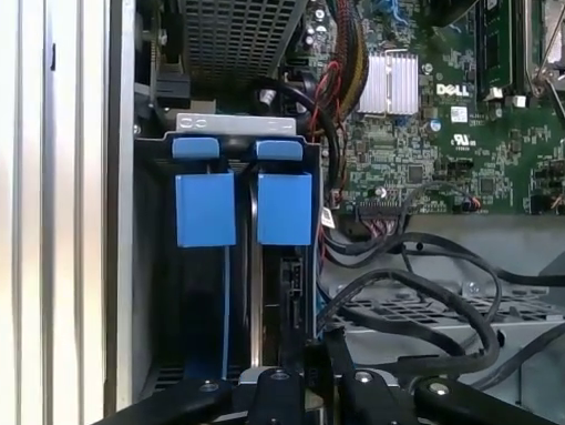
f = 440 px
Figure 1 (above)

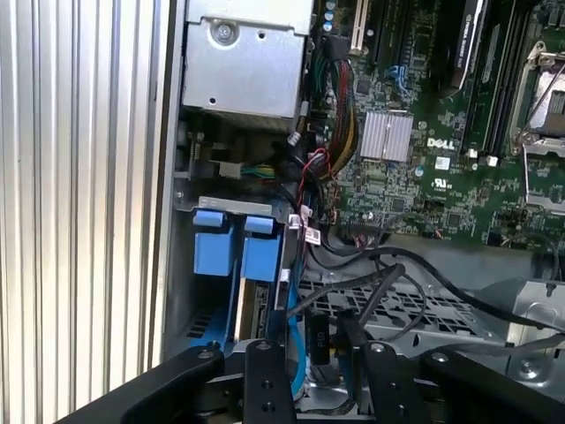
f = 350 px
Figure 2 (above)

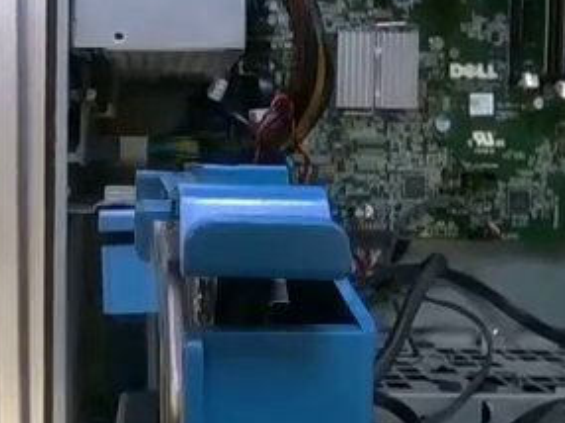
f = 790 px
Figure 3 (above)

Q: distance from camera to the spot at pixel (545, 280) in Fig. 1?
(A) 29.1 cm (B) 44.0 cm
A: A
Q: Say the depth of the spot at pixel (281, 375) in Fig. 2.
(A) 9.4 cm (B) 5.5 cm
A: A
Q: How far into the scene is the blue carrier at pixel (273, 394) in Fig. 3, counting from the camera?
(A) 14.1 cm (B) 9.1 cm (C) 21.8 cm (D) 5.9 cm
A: B
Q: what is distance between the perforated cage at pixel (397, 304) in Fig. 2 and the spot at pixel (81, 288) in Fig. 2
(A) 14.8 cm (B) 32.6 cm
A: B
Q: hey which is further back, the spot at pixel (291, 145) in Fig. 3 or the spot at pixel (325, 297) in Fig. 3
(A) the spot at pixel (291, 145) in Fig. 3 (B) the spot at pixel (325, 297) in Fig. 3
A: A
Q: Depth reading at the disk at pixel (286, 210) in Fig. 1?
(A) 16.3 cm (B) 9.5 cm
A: A
